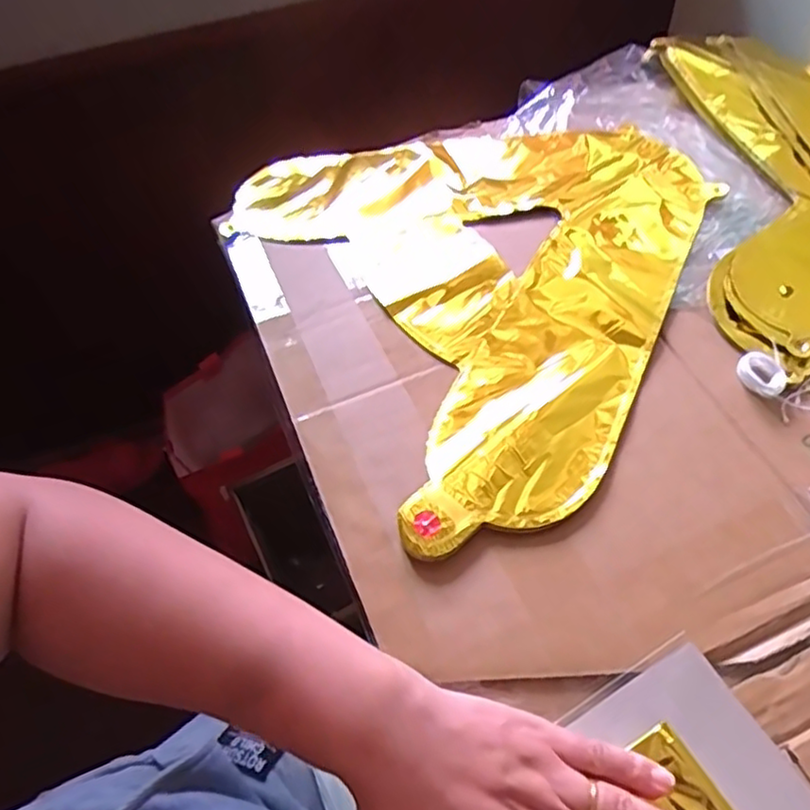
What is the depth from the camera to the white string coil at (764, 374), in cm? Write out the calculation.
Edge pixels: (737, 374), (786, 374)
True size parallel to the image plane ≈ 3.1 cm
Apparent size = 786 - 737 = 49 px
Focal length ≈ 680 px
Depth = focal length × true size / apparent size = 680 × 3.1 / 49 = 43.0 cm
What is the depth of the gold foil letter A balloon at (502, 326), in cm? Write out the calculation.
Edge pixels: (236, 193), (728, 190)
True size parallel to the image plane ≈ 37.3 cm
Apparent size = √((728 - 236)² + (193 - 190)²) = 492 px
Depth = focal length × true size / apparent size = 680 × 37.3 / 492 = 51.6 cm
